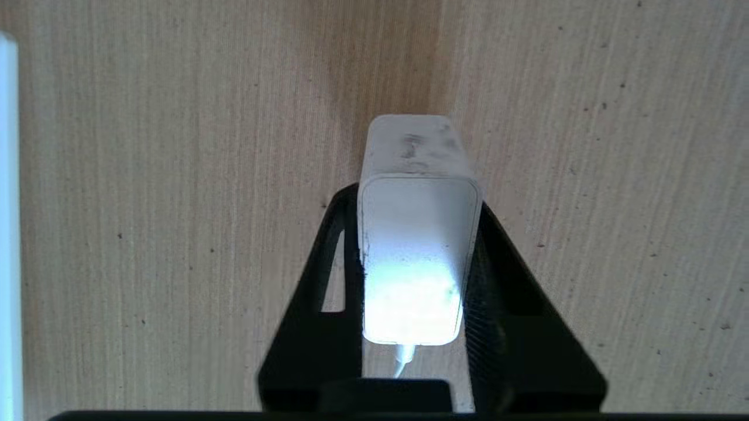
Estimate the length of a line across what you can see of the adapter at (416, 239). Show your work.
Real size ≈ 3.0 cm
Opposite edges: (358, 239), (475, 239)
Apparent size = 475 - 358 = 117 px
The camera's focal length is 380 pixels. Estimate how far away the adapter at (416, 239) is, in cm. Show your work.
Depth = focal length × real size / apparent size = 380 × 3.0 / 117 = 9.7 cm
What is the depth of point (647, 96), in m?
0.151
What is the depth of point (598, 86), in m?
0.151
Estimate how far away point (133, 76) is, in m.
0.156
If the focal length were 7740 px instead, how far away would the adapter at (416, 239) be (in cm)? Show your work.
Depth = focal length × real size / apparent size = 7740 × 3.0 / 117 = 198.5 cm
